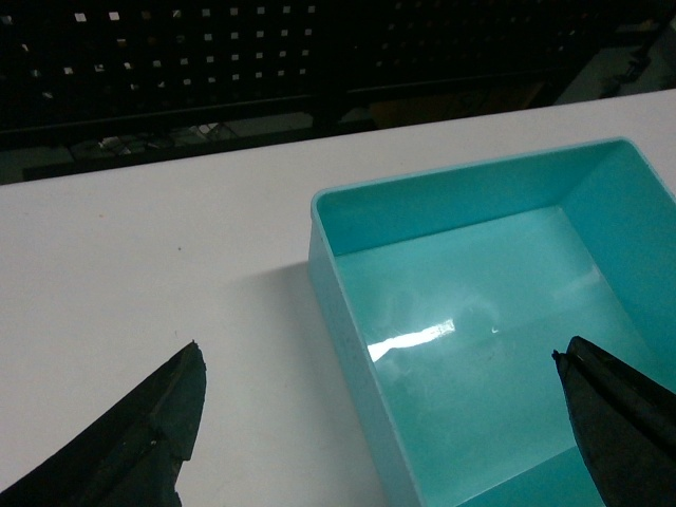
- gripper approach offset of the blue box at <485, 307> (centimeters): 24.3
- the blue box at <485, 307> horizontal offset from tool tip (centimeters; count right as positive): +12.0
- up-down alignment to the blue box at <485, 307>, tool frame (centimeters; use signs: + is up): -16.6
